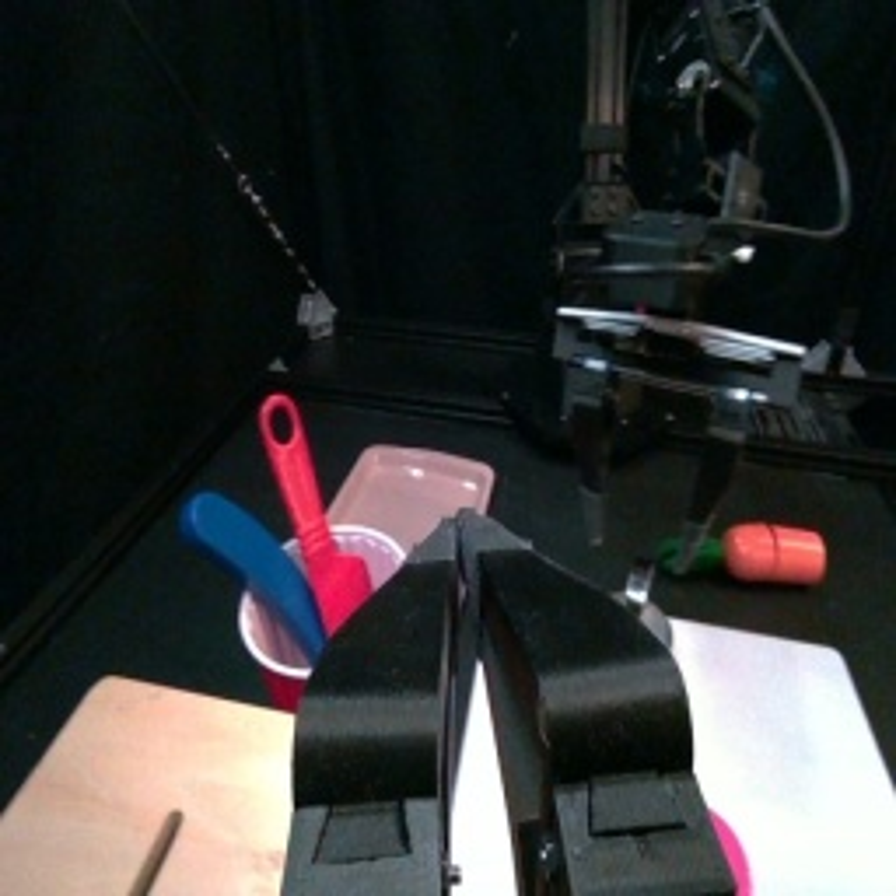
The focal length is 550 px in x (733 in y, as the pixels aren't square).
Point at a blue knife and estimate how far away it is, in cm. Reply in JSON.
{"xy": [232, 537], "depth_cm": 28.9}
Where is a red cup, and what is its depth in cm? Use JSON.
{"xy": [274, 670], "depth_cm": 26.9}
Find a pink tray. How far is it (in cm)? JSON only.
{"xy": [400, 491], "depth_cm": 56.4}
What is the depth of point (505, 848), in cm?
31.8
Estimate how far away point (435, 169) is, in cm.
75.3
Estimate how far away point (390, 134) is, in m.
0.75
